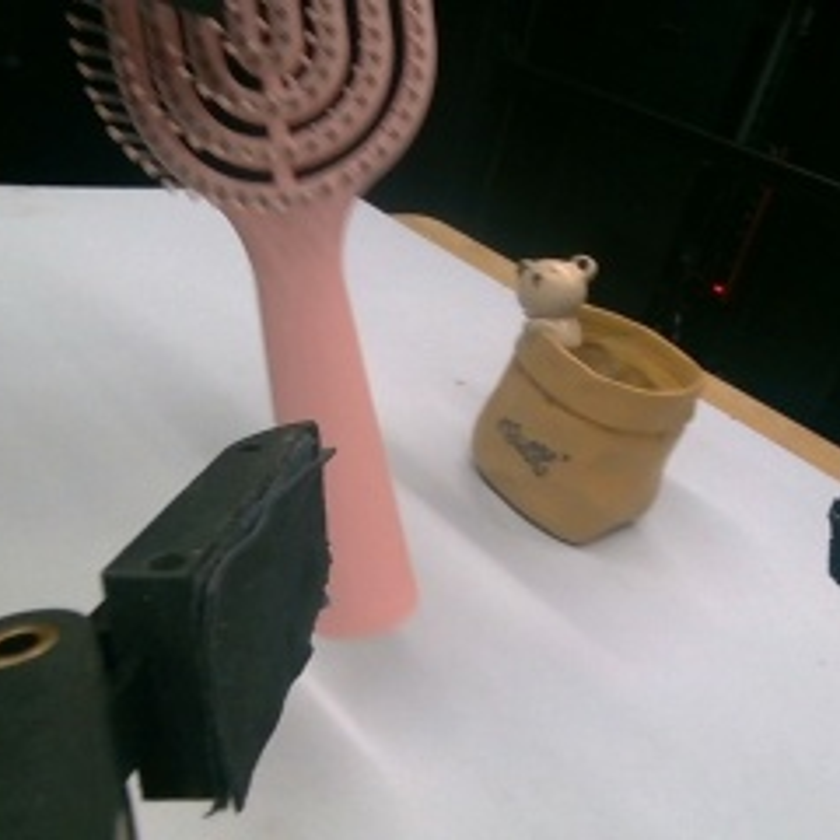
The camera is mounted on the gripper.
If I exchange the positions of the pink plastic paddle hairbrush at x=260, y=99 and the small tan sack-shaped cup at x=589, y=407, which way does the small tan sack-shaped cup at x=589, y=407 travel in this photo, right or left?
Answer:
Left.
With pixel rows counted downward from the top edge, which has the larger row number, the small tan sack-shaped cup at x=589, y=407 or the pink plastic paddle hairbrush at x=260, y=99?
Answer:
The small tan sack-shaped cup.
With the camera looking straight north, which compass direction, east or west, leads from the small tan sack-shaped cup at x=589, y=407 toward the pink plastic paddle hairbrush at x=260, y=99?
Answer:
West.
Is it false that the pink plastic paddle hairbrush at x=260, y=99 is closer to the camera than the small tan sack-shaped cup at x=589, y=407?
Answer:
No.
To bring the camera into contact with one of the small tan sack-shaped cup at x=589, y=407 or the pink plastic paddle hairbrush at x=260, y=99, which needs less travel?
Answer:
The pink plastic paddle hairbrush.
